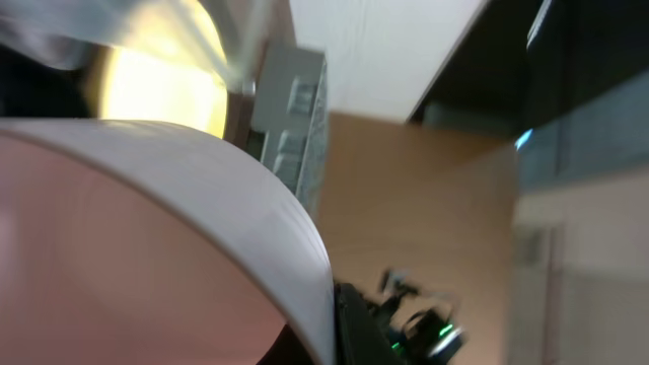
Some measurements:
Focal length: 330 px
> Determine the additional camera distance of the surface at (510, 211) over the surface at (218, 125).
0.772 metres.
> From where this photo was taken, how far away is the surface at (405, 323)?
0.543 metres.
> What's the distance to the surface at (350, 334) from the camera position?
0.065 metres.
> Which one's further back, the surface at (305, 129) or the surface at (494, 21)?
The surface at (494, 21).
